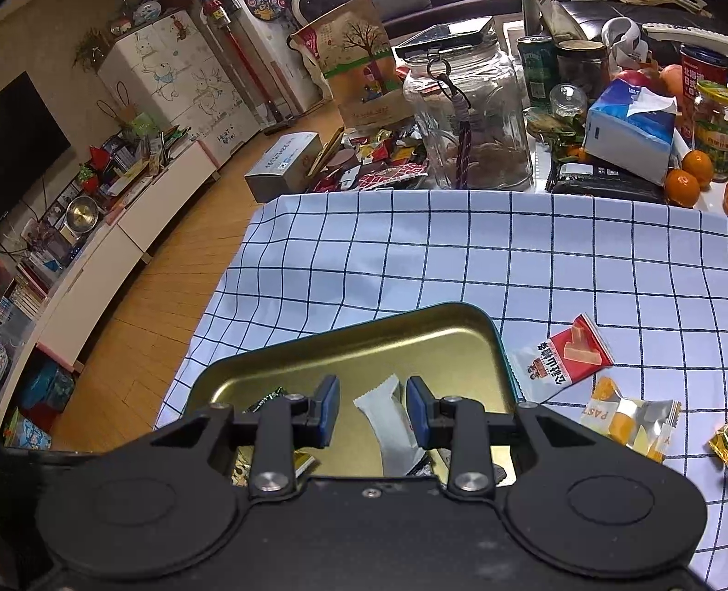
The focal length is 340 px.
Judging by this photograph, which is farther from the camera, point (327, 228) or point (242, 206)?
point (242, 206)

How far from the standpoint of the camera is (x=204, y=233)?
1469 millimetres

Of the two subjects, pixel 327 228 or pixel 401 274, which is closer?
pixel 401 274

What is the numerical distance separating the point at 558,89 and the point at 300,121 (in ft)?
6.774

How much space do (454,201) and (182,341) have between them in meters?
0.987

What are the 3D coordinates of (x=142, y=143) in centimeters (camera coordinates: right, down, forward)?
(-135.2, -92.6, 162.8)

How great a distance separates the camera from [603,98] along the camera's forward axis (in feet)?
0.864

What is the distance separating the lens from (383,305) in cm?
33.7

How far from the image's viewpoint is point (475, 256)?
0.311 metres

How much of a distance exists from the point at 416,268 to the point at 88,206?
81.93 inches

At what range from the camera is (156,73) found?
5.036ft

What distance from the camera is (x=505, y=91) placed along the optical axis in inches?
10.62

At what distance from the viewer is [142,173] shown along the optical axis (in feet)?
5.309

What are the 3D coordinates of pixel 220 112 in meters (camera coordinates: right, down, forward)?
(-1.010, -1.281, 2.012)

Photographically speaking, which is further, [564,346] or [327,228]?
[327,228]

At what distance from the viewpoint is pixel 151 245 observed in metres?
1.737

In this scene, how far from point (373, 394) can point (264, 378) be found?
0.132 m
